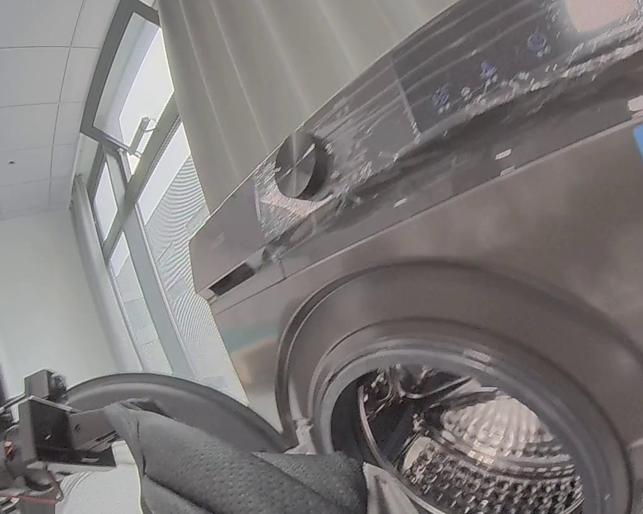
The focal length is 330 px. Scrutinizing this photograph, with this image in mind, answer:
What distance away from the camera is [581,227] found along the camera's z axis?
0.153 m

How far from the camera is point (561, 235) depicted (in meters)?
0.162

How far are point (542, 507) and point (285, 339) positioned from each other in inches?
16.13

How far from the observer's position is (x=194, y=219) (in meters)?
1.985

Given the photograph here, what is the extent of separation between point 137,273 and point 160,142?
1.124 m

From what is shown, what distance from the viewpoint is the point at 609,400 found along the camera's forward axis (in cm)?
15.5

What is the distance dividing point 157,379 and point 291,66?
905 mm

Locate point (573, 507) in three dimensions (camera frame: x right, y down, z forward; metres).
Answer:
(0.265, 0.262, 0.227)

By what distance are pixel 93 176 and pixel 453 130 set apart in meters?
4.069

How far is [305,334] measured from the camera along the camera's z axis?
34.5cm

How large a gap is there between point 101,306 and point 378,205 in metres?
3.902

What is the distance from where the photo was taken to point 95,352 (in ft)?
10.215

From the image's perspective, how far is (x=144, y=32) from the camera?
1887 mm

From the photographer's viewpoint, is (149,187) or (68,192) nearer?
(149,187)

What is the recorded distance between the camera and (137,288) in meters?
2.803

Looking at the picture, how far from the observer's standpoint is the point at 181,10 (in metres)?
1.266

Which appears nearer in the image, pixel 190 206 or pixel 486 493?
pixel 486 493

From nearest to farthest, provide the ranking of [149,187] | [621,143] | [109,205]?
[621,143] < [149,187] < [109,205]

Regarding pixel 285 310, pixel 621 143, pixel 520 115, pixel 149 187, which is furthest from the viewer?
pixel 149 187

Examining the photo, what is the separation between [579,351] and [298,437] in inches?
14.01

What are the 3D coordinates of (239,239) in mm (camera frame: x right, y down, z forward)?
(-92, -21, 368)

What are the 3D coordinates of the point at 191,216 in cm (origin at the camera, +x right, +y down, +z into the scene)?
(-81.3, -26.2, 201.2)

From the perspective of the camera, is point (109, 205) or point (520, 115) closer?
point (520, 115)
